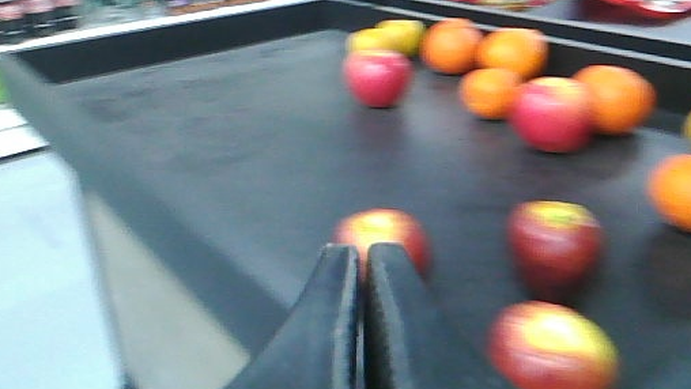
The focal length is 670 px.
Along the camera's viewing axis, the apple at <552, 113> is 818 millimetres out.
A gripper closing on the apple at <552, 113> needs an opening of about 94 millimetres.
